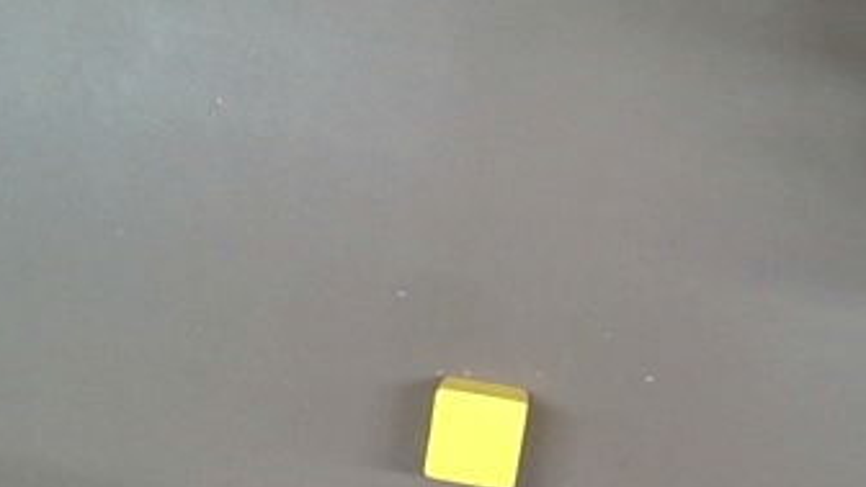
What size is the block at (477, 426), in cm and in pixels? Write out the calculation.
Actual size ≈ 5.5 cm
Endpoints: (468, 484), (485, 382)
Size in the image = √((485 − 468)² + (484 − 382)²) = 103 px
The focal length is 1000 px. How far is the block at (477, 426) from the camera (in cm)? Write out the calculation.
Depth = focal length × actual size ÷ size in the image = 1000 × 5.5 ÷ 103 = 53.4 cm
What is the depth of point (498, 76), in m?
0.559
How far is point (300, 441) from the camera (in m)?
0.586
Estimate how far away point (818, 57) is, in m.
0.554
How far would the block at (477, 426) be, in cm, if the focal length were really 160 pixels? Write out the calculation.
Depth = focal length × actual size ÷ size in the image = 160 × 5.5 ÷ 103 = 8.5 cm
